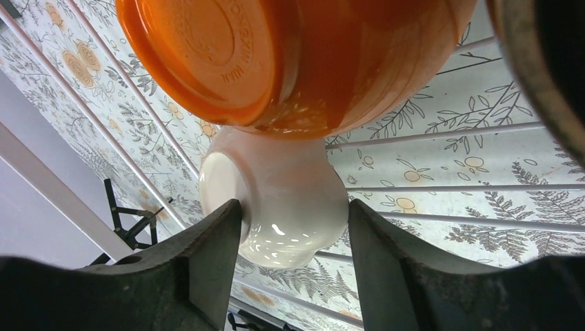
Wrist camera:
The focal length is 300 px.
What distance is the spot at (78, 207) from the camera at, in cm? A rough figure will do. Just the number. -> 15
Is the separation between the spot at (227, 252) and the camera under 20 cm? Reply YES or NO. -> YES
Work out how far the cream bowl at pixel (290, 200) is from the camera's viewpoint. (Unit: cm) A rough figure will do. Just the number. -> 13
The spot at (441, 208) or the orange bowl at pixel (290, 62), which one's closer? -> orange bowl at pixel (290, 62)
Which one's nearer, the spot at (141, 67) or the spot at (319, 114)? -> spot at (319, 114)
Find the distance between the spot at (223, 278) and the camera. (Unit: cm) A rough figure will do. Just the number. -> 11
